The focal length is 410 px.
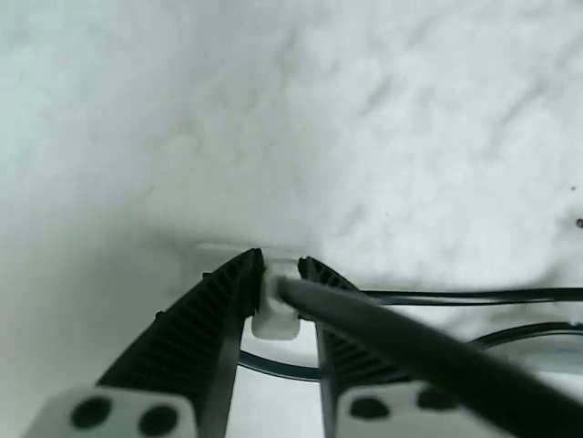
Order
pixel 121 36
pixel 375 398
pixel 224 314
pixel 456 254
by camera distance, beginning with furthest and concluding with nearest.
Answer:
pixel 456 254 > pixel 121 36 > pixel 224 314 > pixel 375 398

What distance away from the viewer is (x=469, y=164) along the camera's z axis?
15.4cm

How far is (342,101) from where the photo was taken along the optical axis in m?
0.147

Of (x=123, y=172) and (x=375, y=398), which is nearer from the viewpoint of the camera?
(x=375, y=398)

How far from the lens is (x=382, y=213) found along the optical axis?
15.8 cm

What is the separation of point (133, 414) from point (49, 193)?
4.29 inches

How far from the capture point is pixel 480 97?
14.7cm

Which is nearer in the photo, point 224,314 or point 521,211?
point 224,314

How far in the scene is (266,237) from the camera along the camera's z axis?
0.521 feet

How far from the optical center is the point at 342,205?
0.514 feet

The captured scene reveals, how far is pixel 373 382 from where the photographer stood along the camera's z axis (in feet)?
0.270

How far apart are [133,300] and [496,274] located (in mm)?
143

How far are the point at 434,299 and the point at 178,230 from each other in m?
0.104

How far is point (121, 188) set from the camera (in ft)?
0.486

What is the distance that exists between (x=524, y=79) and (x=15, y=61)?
17.8 centimetres

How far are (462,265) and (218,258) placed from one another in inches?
3.79

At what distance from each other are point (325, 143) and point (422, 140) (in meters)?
0.036

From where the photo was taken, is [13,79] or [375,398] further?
[13,79]

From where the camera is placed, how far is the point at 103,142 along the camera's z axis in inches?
5.73

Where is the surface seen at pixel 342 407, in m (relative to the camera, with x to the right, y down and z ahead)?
(0.008, 0.033, 0.073)

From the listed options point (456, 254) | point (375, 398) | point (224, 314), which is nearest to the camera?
point (375, 398)

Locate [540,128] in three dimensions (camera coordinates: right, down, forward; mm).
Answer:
(88, -33, 151)

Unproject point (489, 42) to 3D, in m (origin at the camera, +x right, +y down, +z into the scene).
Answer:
(0.066, -0.062, 0.144)
